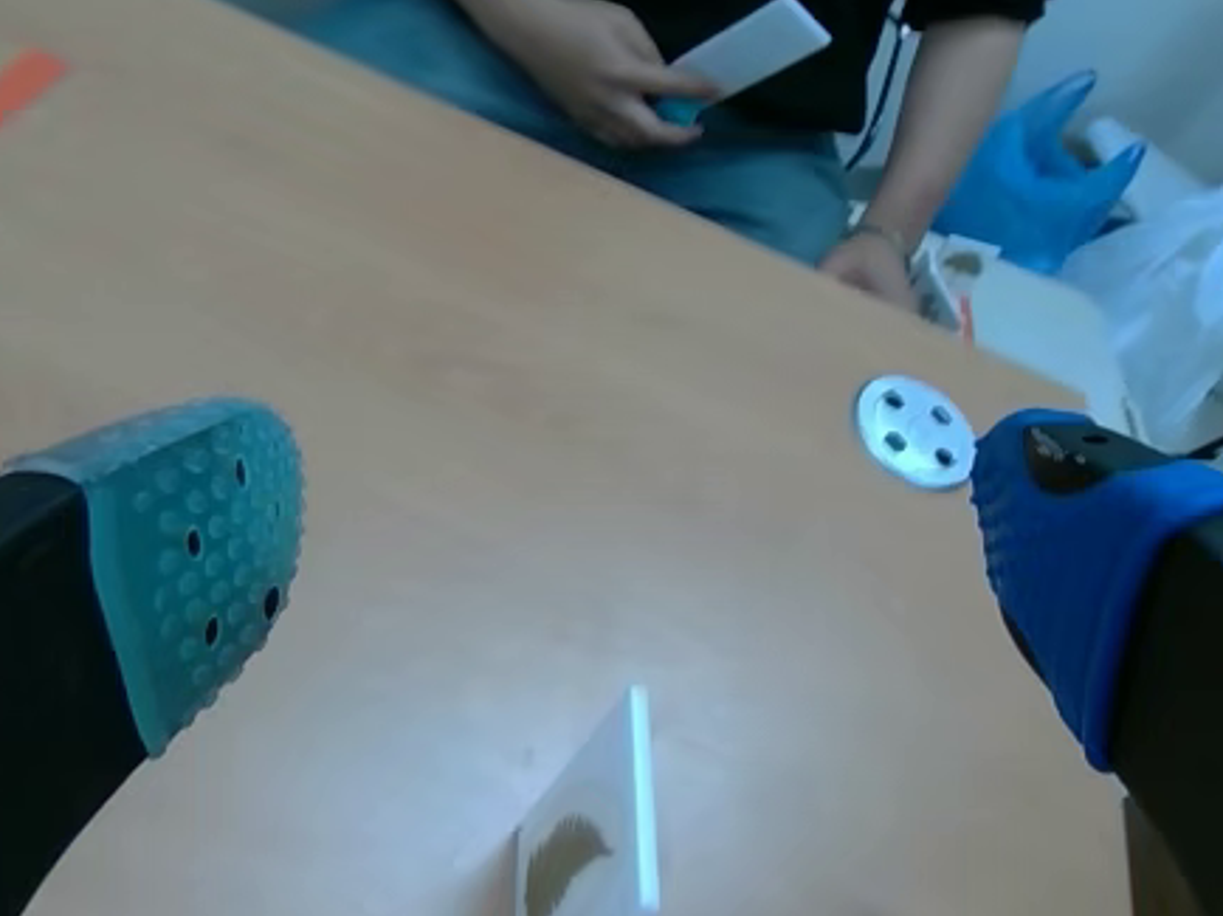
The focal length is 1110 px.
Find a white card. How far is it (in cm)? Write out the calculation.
Pixel: (776, 32)
Endpoints: (708, 78), (810, 17)
Apparent span = √((810 − 708)² + (78 − 17)²) = 119 px
True span ≈ 8.8 cm
Depth = focal length × true span / apparent span = 1110 × 8.8 / 119 = 82.1 cm
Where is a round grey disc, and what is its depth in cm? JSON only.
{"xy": [914, 432], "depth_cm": 59.7}
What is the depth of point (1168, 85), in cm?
207.6
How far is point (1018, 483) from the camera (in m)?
0.118
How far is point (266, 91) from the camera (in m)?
0.559
